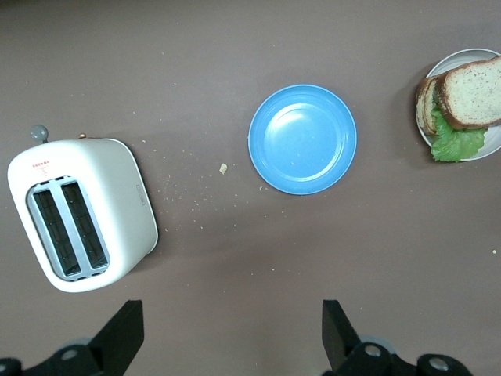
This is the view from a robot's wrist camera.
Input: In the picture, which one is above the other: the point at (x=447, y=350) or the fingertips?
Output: The fingertips
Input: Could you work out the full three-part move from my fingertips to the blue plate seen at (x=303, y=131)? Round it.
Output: Right: 4 inches; up: 5 inches; forward: 16 inches
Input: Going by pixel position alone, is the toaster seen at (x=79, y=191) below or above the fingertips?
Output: Above
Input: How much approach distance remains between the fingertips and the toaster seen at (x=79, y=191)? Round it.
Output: 11 inches
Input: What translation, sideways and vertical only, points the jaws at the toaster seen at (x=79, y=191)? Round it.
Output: Left: 10 inches; up: 1 inch
